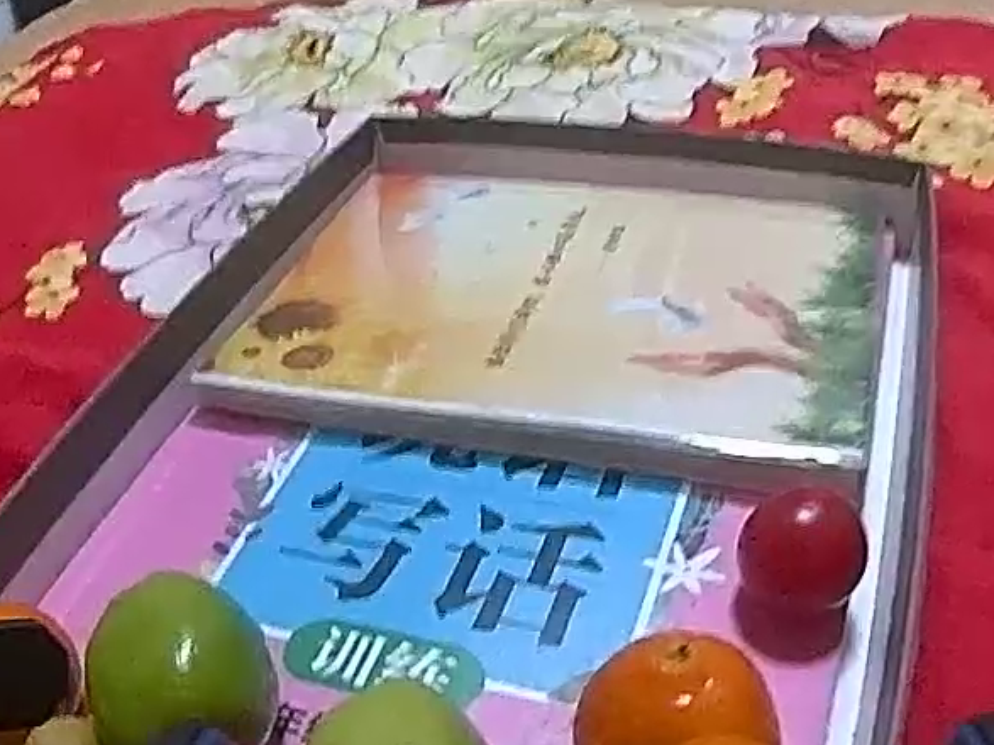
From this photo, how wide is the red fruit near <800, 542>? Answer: ~3.0 centimetres
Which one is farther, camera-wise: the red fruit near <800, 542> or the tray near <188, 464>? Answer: The tray
